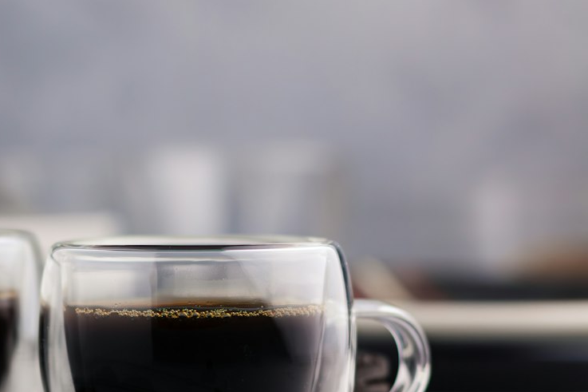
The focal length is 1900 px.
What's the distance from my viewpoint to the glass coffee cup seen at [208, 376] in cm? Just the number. 42.9
